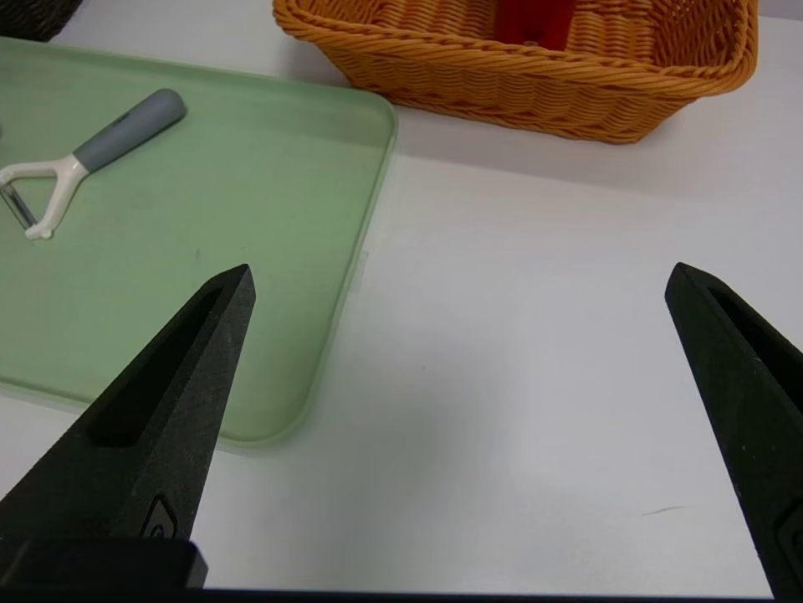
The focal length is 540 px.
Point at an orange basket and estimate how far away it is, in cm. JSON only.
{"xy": [524, 85], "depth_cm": 34.5}
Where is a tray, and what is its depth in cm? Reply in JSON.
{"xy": [206, 250], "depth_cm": 36.0}
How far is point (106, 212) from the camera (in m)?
0.38
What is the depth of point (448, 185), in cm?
38.2
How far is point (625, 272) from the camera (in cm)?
34.7
